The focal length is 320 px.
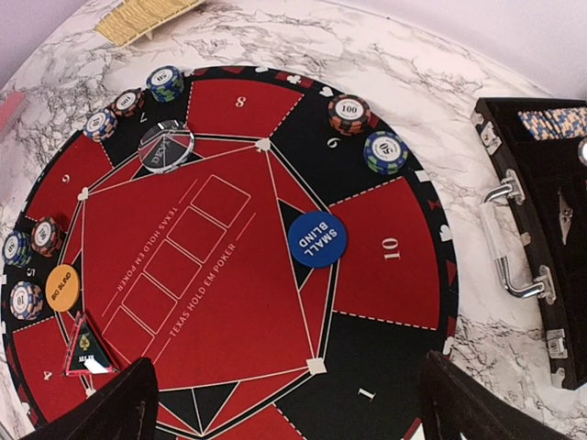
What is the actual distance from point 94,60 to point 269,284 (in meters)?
0.443

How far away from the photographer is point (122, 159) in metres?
0.310

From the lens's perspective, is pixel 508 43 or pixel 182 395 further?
pixel 508 43

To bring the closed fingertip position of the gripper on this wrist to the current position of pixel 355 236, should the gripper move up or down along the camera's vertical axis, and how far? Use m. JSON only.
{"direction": "up", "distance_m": 0.036}

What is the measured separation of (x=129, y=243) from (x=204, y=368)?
0.438 ft

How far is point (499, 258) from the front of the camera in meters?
0.234

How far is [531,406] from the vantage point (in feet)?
0.622

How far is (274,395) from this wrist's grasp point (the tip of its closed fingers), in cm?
15.0

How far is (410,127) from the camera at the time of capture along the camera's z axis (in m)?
0.300

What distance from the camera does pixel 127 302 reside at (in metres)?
0.252

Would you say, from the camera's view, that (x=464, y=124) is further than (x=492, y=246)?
Yes

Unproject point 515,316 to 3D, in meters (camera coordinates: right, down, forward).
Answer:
(0.204, 0.088, 0.222)

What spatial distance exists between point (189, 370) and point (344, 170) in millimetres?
219

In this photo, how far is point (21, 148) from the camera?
34.5 centimetres

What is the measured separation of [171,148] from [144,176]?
0.039 m

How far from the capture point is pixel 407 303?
0.773 feet

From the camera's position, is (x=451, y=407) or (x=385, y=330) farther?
(x=385, y=330)

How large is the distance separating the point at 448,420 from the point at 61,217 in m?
0.373

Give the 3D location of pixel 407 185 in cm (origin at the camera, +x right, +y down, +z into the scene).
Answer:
(11.1, -2.9, 27.3)

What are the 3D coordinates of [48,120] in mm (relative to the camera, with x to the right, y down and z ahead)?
(-347, -142, 357)

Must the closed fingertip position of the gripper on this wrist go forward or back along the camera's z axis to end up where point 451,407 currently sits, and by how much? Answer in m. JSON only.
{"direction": "back", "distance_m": 0.023}

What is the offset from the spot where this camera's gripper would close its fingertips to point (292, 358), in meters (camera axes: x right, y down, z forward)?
(0.004, 0.056, 0.134)

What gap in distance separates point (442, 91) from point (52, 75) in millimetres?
593

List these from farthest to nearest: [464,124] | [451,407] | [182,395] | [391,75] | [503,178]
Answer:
[391,75]
[464,124]
[503,178]
[182,395]
[451,407]

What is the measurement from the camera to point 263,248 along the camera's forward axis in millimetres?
261

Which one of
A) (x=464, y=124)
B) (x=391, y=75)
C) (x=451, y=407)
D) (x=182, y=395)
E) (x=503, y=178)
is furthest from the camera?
(x=391, y=75)

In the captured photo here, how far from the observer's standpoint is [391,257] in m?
0.251
